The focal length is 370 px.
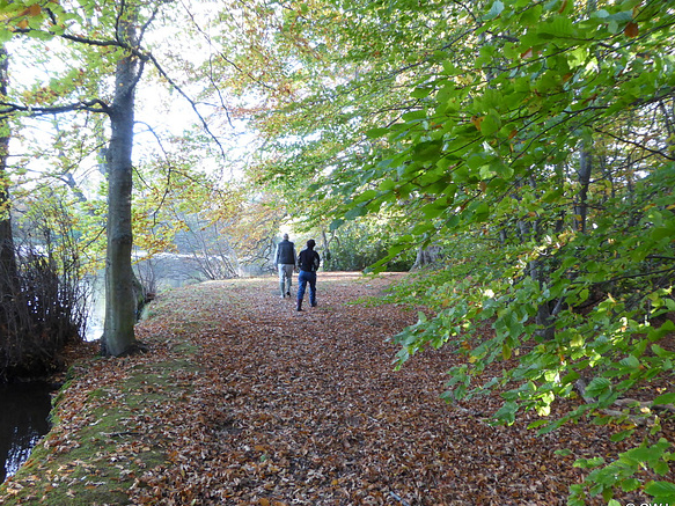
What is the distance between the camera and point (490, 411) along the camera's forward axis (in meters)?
4.91

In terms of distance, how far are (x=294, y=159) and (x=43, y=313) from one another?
5141mm

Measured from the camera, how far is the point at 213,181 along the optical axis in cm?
780

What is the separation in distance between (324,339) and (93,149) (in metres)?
5.46

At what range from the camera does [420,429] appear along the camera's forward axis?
4.52 m

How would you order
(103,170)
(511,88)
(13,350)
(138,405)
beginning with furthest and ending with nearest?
1. (103,170)
2. (13,350)
3. (138,405)
4. (511,88)

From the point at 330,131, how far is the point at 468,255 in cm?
292

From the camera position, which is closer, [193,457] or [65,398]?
[193,457]

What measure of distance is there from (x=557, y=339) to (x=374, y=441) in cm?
304

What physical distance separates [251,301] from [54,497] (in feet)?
25.9

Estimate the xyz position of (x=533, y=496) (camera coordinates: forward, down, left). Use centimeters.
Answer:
(343, 228, -183)

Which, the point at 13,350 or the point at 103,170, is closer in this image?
the point at 13,350

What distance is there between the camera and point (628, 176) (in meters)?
4.94

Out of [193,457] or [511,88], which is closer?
[511,88]

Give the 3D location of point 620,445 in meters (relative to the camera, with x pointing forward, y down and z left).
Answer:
(3.97, 2.08, -3.06)

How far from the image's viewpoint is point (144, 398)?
4.60m

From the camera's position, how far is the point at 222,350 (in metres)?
6.52

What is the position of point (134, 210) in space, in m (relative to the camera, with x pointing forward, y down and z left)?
(8.15, -0.94, 4.46)

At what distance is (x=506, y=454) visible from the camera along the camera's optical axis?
406cm

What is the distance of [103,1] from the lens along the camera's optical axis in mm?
4438

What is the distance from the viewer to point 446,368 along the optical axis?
628 cm

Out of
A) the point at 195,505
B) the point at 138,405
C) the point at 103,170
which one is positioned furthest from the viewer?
the point at 103,170

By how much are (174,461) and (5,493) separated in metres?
1.25
